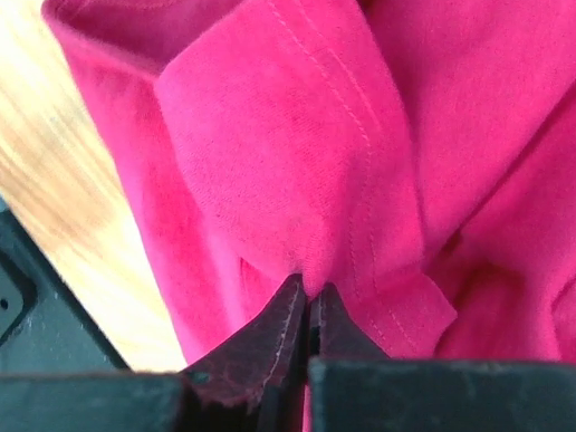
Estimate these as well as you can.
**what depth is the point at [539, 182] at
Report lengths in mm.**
About 135 millimetres.

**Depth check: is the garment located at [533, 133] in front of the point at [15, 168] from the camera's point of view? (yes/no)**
Yes

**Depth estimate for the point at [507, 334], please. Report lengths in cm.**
Close to 14 centimetres.

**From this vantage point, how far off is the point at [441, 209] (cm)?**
Roughly 14 centimetres.

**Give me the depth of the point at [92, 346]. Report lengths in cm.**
It's about 26 centimetres away.

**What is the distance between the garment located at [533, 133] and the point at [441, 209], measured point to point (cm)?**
Best guess: 3 centimetres.

